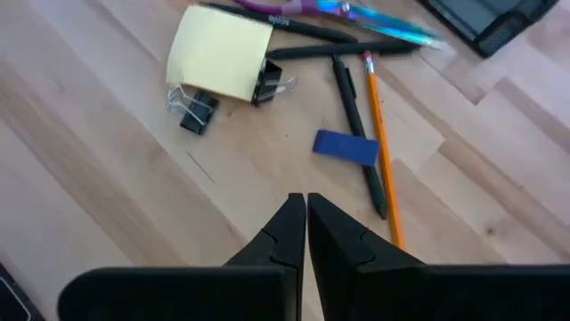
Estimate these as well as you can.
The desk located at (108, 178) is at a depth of 9.0 inches.
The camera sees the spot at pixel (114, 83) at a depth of 9.6 inches.
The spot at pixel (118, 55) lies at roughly 9.8 inches from the camera.
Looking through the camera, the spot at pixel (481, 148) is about 9.8 inches away.
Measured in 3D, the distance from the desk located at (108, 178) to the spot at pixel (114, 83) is 3.2 inches.
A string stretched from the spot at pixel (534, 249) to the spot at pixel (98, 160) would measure 14.2 inches.
